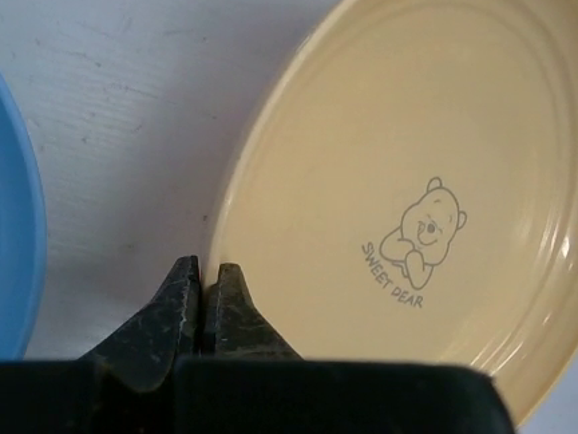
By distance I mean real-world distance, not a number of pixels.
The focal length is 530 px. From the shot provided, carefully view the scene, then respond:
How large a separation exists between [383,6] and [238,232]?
7.8 cm

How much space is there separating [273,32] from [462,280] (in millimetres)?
127

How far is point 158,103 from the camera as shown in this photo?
0.639 ft

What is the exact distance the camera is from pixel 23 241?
0.163 m

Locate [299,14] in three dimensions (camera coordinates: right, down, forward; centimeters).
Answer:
(0.4, -8.4, 21.8)

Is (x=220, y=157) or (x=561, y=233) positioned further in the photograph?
(x=561, y=233)

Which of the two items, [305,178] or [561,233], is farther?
[561,233]

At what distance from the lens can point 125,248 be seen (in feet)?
0.633

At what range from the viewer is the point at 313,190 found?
0.171 metres

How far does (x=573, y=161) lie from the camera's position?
0.746 ft

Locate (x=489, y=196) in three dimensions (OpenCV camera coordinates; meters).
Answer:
(0.080, -0.008, 0.220)

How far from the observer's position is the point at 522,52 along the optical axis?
0.647 feet

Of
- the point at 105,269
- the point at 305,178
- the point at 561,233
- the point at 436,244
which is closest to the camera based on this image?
the point at 305,178

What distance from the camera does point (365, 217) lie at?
0.189 metres

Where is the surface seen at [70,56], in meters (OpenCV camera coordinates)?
(-0.078, -0.057, 0.179)

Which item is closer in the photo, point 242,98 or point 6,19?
point 6,19

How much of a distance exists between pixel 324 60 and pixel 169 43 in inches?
2.81

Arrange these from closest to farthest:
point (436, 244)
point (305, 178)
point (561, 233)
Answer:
1. point (305, 178)
2. point (436, 244)
3. point (561, 233)

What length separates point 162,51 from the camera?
194 millimetres

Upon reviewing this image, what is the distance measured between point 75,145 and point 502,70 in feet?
0.514

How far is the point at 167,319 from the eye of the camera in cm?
9.7

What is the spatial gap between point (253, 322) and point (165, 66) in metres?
0.130

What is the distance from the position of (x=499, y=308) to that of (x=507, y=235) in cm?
3.1
